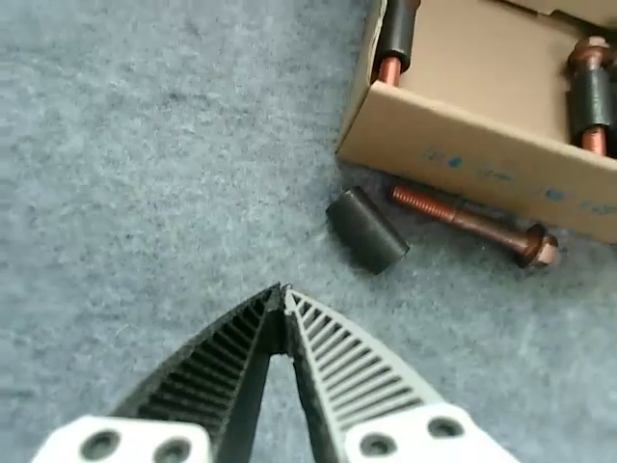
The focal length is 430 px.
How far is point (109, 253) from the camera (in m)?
0.17
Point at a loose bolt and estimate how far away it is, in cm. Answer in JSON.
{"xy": [472, 222], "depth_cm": 18.9}
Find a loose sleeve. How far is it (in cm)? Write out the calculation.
Pixel: (366, 231)
Opposite edges: (338, 199), (391, 265)
Size in the image = sqrt((391 - 338)**2 + (265 - 199)**2) = 85 px
True size ~ 3.4 cm
Depth = focal length * true size / size in the image = 430 * 3.4 / 85 = 17.2 cm
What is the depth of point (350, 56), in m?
0.22
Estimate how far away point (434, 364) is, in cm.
17.3
